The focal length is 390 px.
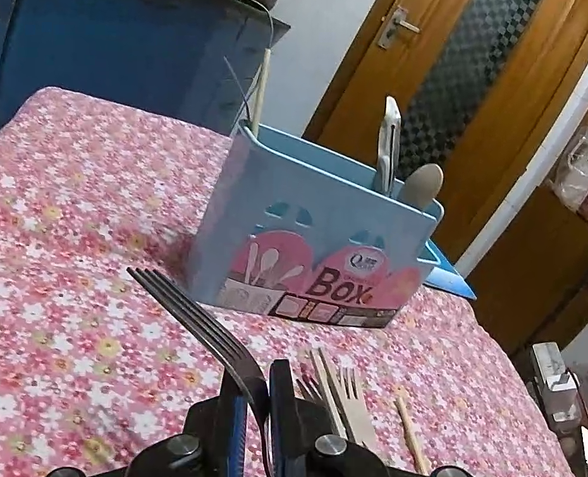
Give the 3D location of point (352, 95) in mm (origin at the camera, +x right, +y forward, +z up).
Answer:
(226, 1395, 542)

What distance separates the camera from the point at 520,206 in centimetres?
141.2

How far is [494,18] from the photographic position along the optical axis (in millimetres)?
1191

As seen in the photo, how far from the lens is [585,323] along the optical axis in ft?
2.505

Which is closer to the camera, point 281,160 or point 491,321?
point 281,160

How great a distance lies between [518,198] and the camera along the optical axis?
1.450 m

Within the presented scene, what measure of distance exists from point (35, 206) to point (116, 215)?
63 mm

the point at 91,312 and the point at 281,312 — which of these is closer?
the point at 91,312

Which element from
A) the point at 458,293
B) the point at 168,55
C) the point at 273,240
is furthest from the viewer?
the point at 168,55

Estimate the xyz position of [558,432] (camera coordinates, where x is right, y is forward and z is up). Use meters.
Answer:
(0.421, 0.444, -0.285)

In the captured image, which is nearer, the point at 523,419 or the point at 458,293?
the point at 523,419

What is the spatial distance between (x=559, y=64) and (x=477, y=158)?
0.583 metres

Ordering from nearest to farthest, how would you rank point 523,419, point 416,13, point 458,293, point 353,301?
point 353,301, point 523,419, point 458,293, point 416,13

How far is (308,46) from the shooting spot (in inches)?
57.60

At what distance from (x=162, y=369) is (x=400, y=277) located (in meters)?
0.191

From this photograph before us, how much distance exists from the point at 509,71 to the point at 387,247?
1.453 metres

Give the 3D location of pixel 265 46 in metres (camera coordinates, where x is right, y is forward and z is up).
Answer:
(-0.096, 1.374, 0.747)

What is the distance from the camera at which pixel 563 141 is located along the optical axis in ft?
4.216

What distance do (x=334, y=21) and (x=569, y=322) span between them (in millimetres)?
1347

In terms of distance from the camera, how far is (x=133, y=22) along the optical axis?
0.629m

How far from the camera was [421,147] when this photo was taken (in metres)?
1.480

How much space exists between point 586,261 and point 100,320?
4.052ft

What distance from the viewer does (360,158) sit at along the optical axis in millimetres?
1520
